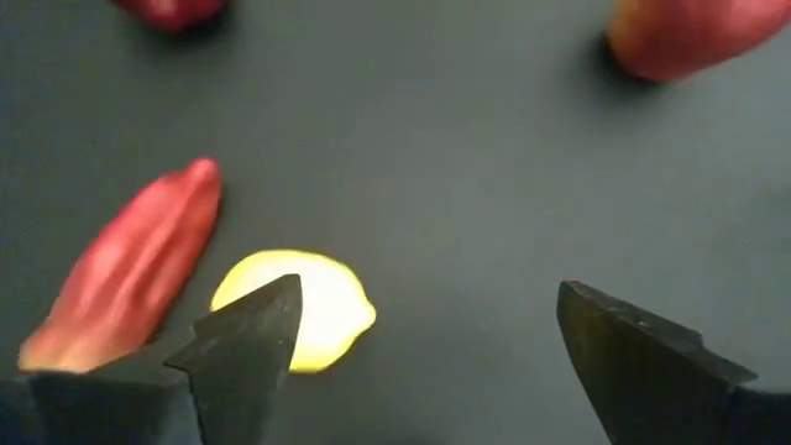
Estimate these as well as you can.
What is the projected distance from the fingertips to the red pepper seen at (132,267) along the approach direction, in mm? 73
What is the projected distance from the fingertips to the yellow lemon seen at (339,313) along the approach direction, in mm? 57
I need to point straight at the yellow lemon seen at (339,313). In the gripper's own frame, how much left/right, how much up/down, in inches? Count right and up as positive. (-1.4, -1.7)
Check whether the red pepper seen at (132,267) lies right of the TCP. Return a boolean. false
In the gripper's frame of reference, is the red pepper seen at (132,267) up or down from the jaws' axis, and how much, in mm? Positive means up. -30
